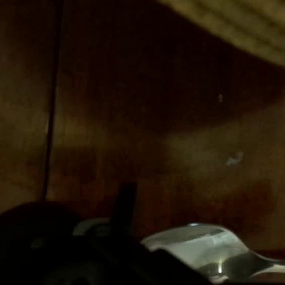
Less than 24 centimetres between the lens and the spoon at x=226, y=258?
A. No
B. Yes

B

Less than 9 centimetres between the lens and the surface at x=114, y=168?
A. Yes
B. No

B

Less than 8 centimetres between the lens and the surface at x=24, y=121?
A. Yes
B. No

B

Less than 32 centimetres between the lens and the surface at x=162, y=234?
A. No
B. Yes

B

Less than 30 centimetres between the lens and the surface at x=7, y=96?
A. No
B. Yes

B

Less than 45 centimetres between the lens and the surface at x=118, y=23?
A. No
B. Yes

B

